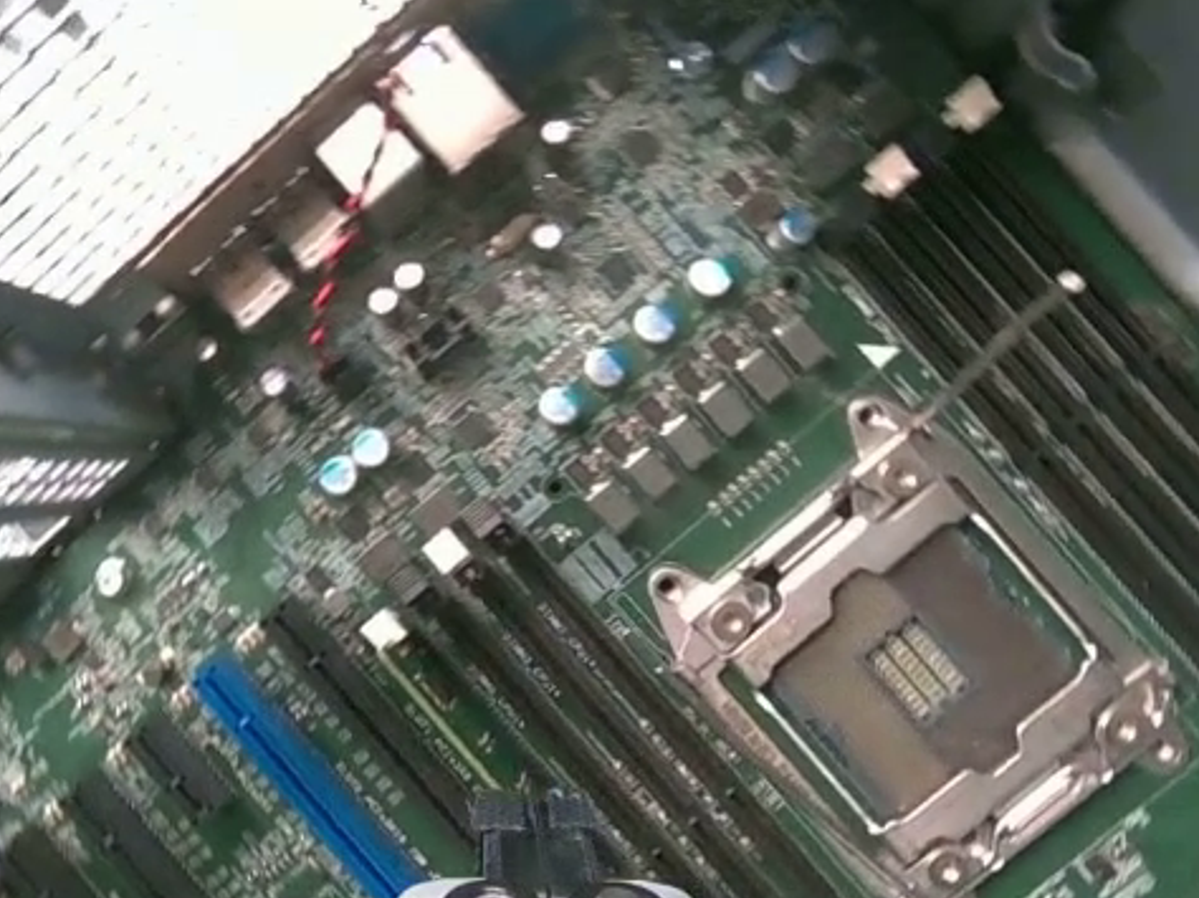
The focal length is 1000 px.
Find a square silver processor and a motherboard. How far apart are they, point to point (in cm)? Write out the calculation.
Square silver processor: at (944, 691), depth ≈ 21.1 cm
Motherboard: at (664, 502), depth ≈ 21.5 cm
Offset in the image plane ≈ 7.2 cm
Depth offset = 21.5 - 21.1 = 0.4 cm
Distance = √(offset in the image plane² + depth offset²) = √(7.2² + 0.4²) = 7.2 cm
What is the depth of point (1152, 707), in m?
0.207
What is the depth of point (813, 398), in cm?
21.3
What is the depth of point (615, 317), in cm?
21.5
